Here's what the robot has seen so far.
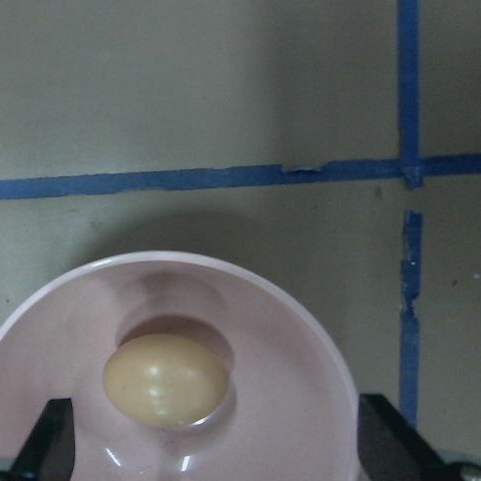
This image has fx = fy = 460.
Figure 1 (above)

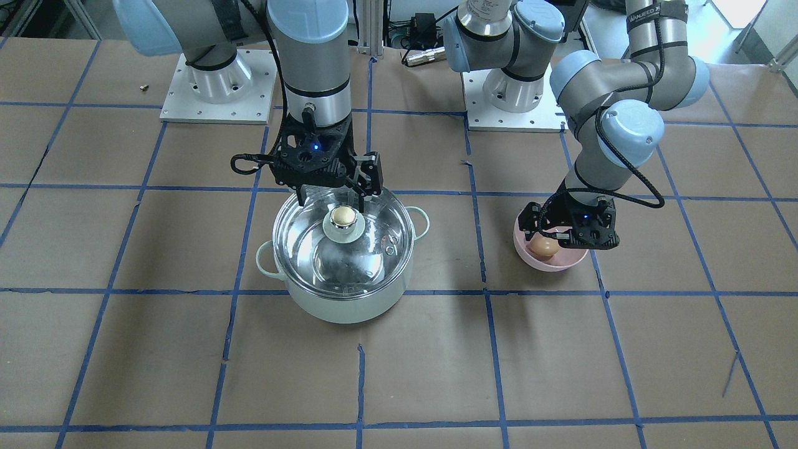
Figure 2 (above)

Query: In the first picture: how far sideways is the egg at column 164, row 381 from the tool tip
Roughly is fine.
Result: 2 centimeters left.
